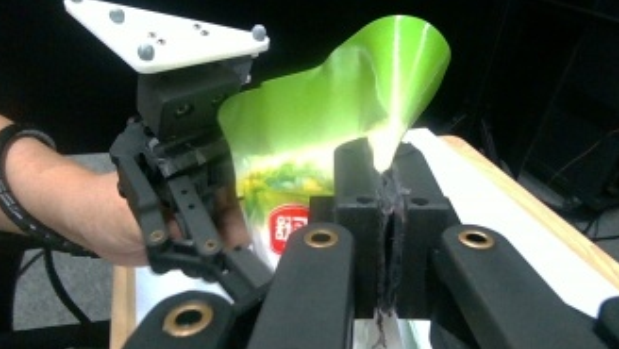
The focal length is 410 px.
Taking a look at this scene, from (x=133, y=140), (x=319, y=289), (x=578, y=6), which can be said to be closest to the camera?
(x=319, y=289)

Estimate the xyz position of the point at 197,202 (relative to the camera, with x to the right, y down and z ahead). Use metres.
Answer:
(-0.051, 0.013, 0.191)

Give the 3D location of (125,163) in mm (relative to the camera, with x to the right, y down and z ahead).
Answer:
(-87, -6, 201)

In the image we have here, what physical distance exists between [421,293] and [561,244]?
534 mm

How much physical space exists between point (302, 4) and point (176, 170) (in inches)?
43.98

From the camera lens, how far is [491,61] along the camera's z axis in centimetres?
143.1

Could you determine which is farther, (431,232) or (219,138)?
(219,138)

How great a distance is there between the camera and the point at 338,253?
0.211ft

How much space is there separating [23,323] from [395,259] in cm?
138.1

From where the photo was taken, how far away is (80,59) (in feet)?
3.92

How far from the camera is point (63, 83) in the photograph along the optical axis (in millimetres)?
1237

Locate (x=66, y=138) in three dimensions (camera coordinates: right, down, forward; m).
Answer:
(-0.765, -0.115, 1.335)

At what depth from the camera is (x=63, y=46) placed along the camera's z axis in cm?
116.5

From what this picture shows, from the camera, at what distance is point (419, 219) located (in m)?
0.07

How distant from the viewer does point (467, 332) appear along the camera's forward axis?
65 mm

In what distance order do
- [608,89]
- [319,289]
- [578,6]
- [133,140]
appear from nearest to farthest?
[319,289] < [133,140] < [578,6] < [608,89]

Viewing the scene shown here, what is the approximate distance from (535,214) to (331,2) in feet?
2.96

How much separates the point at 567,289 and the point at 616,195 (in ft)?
4.78

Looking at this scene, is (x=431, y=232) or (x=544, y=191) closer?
(x=431, y=232)

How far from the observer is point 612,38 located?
128.1 cm

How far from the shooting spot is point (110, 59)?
4.001 ft

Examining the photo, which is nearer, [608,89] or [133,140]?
[133,140]

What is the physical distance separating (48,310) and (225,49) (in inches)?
50.32
